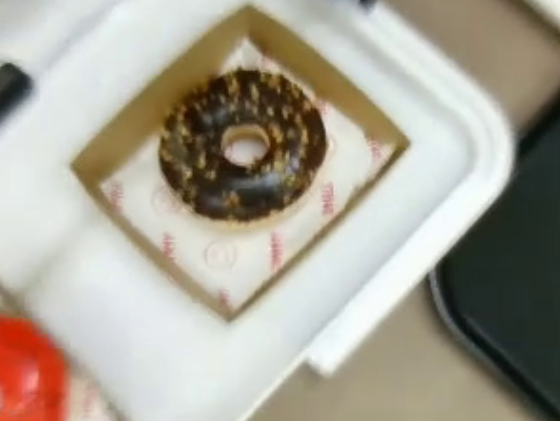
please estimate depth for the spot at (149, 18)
The camera is 0.419 m from the spot at (149, 18).
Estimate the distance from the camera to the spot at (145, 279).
Looks like 0.383 m.
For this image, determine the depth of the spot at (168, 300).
Maybe 0.380 m.
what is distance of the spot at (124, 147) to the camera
Depth: 0.387 m.
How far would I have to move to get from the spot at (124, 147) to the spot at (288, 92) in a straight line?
Roughly 0.098 m in a straight line.
